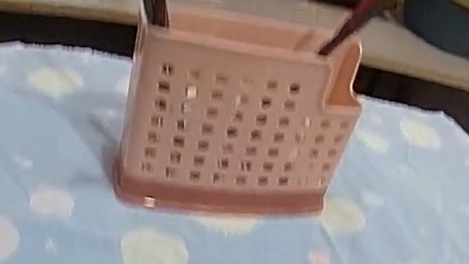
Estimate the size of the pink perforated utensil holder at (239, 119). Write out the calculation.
Actual size ≈ 15.8 cm
Edges: (224, 213), (258, 18)
Size in pixels = √((258 - 224)² + (213 - 18)²) = 198 px
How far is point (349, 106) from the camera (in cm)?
42.1
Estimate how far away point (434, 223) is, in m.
0.467
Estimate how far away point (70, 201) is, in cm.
40.3
